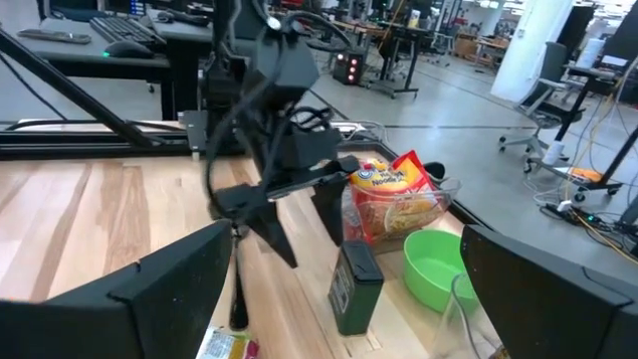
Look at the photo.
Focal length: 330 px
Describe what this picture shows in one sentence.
A black robot arm reaches over a wooden table holding a dark green box, a green bowl and a clear container with a red and yellow noodle packet, with an office-like workspace behind it.
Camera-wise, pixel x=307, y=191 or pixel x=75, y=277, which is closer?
Pixel x=75, y=277.
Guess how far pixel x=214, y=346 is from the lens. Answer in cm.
Roughly 26.5 centimeters.
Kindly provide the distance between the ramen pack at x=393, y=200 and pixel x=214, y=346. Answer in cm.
Roughly 27.4 centimeters.
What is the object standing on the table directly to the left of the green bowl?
A dark green box
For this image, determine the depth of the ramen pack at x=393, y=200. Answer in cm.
Roughly 43.6 centimeters.
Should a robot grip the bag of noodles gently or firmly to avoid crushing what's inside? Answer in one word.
Gently
